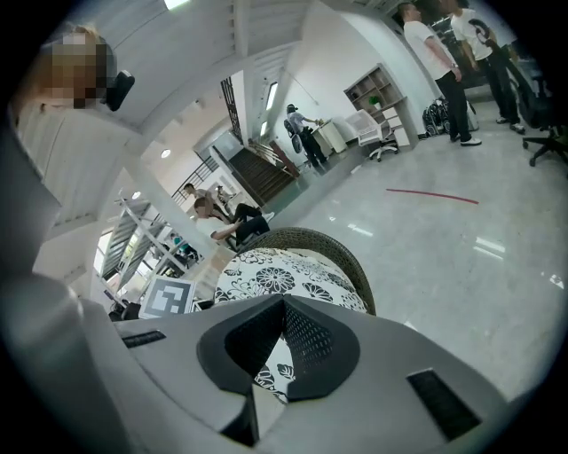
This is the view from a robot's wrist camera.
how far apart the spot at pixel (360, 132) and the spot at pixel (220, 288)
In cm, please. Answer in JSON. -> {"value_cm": 259.4}
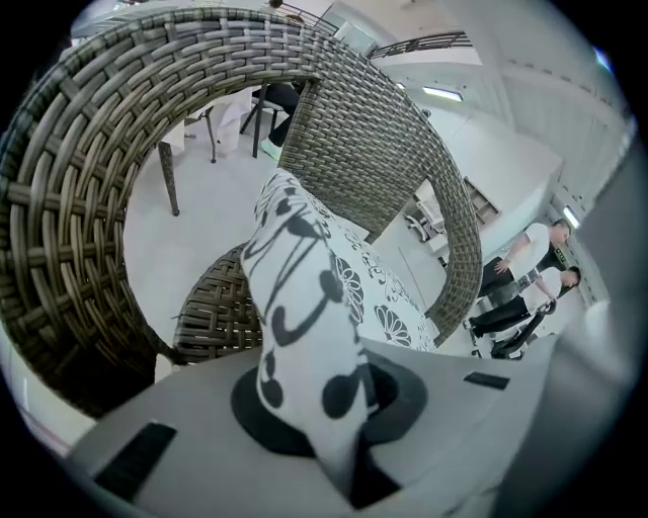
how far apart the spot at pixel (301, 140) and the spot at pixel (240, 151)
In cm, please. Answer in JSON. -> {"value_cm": 124.0}
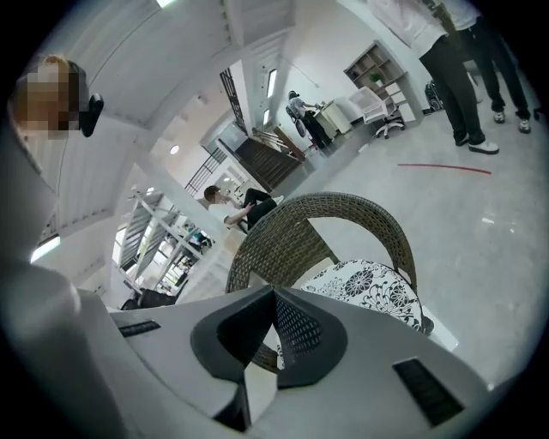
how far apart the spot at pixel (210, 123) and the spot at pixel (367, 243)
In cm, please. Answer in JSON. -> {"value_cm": 798.7}
